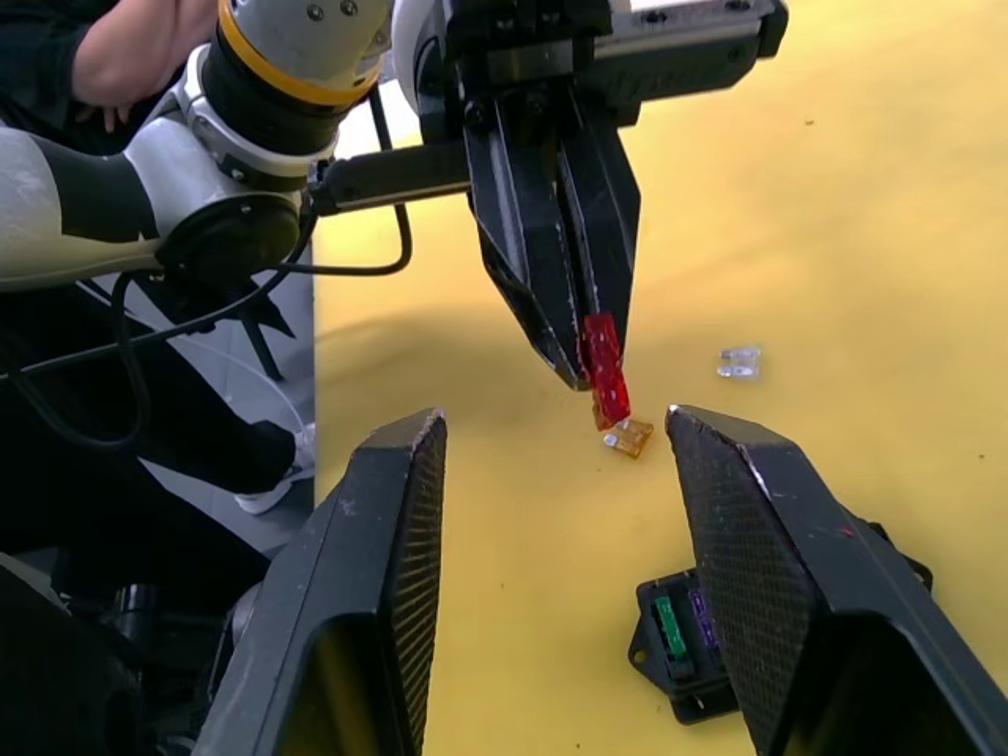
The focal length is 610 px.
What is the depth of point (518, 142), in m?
0.138
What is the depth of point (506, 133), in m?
0.139
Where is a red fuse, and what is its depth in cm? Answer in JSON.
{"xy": [600, 345], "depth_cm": 11.6}
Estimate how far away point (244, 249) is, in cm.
28.5
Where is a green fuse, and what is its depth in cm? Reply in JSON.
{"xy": [667, 615], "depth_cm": 21.4}
